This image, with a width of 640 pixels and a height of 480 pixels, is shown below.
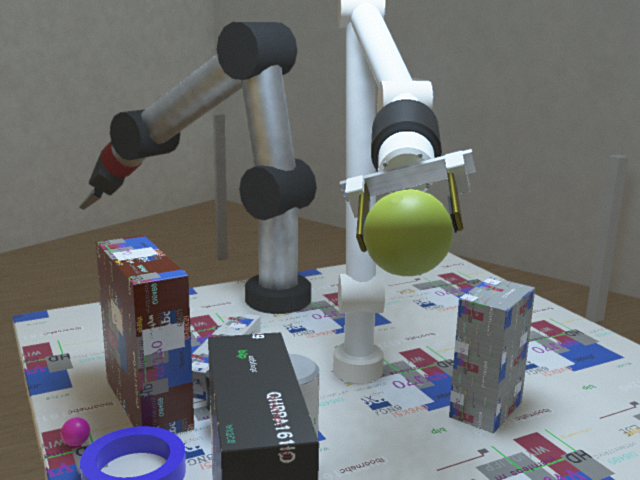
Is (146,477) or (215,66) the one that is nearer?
(146,477)

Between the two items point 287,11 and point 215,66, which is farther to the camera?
point 287,11

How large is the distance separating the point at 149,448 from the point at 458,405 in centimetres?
36.5

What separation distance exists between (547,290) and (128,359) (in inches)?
127.95

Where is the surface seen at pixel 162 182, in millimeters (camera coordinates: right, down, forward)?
(-1114, -407, 4984)

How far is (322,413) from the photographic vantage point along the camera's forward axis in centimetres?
86.8

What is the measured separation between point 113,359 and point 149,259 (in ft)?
0.504

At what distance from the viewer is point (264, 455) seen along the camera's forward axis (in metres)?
0.439

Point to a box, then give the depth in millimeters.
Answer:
(491, 353), 808 millimeters

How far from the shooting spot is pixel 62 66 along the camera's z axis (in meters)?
4.201

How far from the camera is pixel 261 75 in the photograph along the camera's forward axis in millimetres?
1078

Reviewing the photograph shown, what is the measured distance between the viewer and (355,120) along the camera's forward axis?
914 millimetres

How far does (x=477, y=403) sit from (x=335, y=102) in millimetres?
3880

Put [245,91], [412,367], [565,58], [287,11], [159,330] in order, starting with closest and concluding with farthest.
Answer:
[159,330] < [412,367] < [245,91] < [565,58] < [287,11]

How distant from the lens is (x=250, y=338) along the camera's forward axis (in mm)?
584

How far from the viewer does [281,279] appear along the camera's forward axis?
1158mm

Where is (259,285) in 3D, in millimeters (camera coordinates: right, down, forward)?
(-101, 76, 1179)

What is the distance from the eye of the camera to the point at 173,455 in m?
0.739
